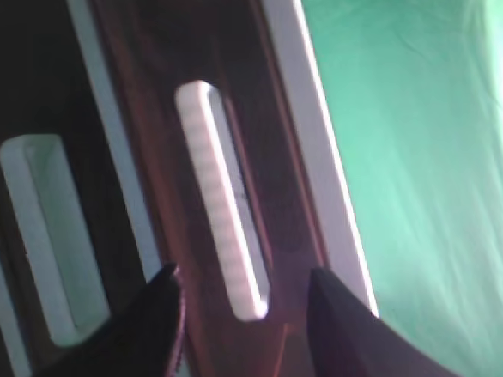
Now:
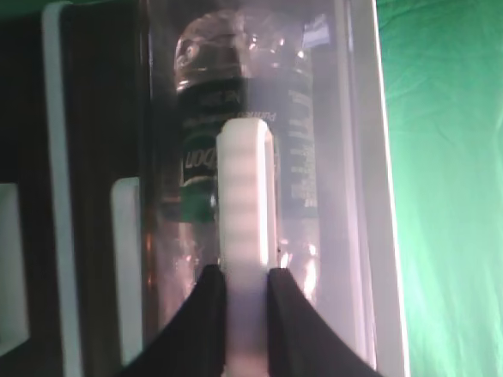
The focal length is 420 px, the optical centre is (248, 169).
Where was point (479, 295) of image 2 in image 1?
[469, 214]
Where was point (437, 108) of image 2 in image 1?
[399, 16]
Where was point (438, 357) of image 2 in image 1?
[433, 285]
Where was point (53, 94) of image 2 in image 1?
out of view
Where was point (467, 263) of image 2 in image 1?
[452, 182]
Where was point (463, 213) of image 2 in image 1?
[441, 129]
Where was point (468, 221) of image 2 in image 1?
[447, 136]
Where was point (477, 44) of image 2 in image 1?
out of view
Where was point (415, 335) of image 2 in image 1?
[407, 266]
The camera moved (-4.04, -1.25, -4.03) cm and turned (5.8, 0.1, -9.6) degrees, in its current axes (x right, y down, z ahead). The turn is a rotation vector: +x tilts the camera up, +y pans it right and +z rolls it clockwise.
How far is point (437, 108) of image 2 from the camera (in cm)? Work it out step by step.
In image 1: (399, 16)
Lens distortion: small
Without the rotation = (399, 16) rotated by (-5.8, -0.1, 9.6) degrees = (413, 89)
Parallax in x = 413 - 437 = -24 px
Pixels from centre = 413 - 248 = 165 px
Depth = (focal length * move right - pixels from centre * move ahead) / parallax = (420 * (-4.04) - 165 * (-4.03)) / (-24) = (-1696.8 - (-664.95)) / (-24) = -1031.85 / (-24) = 43.0 cm
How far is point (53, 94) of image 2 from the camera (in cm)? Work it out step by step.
In image 1: out of view, so can't triangulate
Depth ~ 28.1 cm
